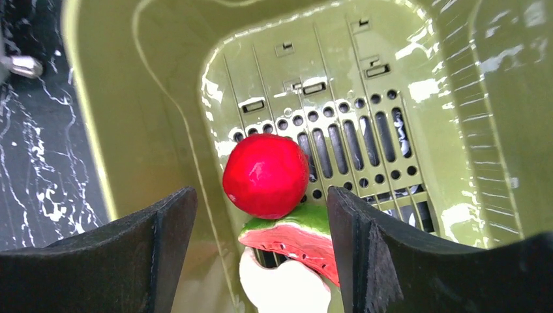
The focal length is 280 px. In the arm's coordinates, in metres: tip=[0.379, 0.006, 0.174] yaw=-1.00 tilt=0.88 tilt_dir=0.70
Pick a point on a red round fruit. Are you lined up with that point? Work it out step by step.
Red round fruit: pixel (266, 175)
Where the gripper would land, going straight down: (278, 180)
Gap right in the picture ≈ -0.009 m
Gap up in the picture ≈ 0.005 m
Picture right, in the arm's axes = (cos(yaw), sin(yaw)) = (cos(-1.00), sin(-1.00)) = (0.540, -0.841)
Picture up, in the arm's axes = (-sin(yaw), cos(yaw)) = (0.841, 0.540)
Move = gap right × picture right + gap up × picture up = -0.009 × (0.540, -0.841) + 0.005 × (0.841, 0.540) = (-0.001, 0.010) m
Goal = tip + move = (0.379, 0.006) + (-0.001, 0.010) = (0.378, 0.016) m
Distance to move = √((-0.001)² + 0.010²) = 0.010 m
Lined up (within 0.02 m)? 0.010 < 0.02, so yes
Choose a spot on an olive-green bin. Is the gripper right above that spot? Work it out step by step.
Olive-green bin: pixel (163, 98)
Where the gripper would land, going straight down: (278, 180)
Gap right in the picture ≈ -0.092 m
Gap up in the picture ≈ 0.066 m
Picture right, in the arm's axes = (cos(yaw), sin(yaw)) = (cos(-1.00), sin(-1.00)) = (0.540, -0.841)
Picture up, in the arm's axes = (-sin(yaw), cos(yaw)) = (0.841, 0.540)
Move = gap right × picture right + gap up × picture up = -0.092 × (0.540, -0.841) + 0.066 × (0.841, 0.540) = (0.006, 0.113) m
Goal = tip + move = (0.379, 0.006) + (0.006, 0.113) = (0.385, 0.119) m
Distance to move = √(0.006² + 0.113²) = 0.113 m
Lined up (within 0.02 m)? 0.113 ≥ 0.02, so no
